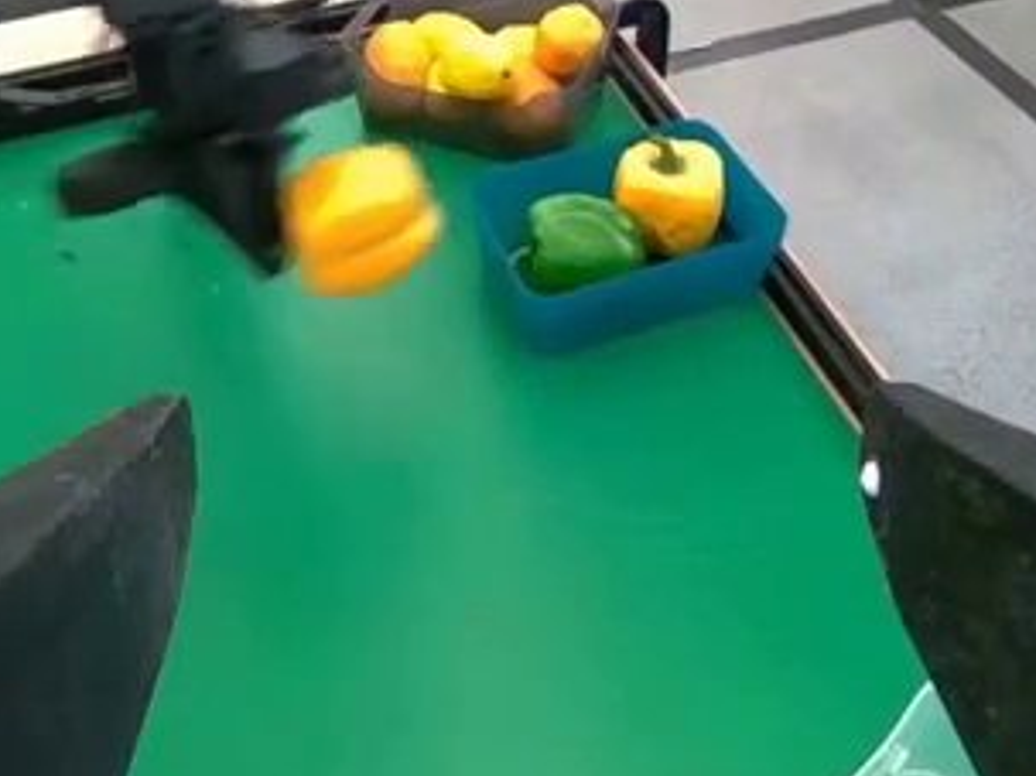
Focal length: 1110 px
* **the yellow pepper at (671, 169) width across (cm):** 6.9
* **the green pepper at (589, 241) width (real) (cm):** 7.5
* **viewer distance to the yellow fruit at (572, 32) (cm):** 82.8
